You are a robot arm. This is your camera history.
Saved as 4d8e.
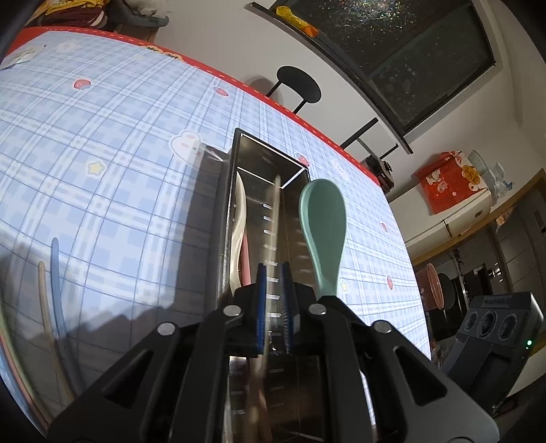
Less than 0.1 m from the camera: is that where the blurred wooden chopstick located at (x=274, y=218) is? no
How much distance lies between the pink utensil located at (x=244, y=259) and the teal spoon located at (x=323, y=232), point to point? 0.066 m
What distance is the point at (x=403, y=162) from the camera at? 1.519 m
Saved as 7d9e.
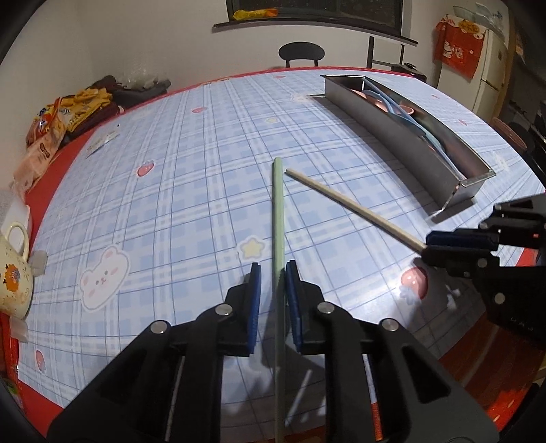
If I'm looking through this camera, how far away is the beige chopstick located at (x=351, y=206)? 0.157 m
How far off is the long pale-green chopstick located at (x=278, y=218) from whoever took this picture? 0.154 m
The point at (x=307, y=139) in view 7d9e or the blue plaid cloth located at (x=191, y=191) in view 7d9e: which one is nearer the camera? the blue plaid cloth located at (x=191, y=191) in view 7d9e
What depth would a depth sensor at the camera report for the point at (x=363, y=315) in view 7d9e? 0.109 m
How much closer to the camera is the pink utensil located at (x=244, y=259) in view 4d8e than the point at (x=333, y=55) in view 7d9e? 0.870 m
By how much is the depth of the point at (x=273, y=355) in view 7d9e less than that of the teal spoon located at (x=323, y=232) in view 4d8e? 0.046 m
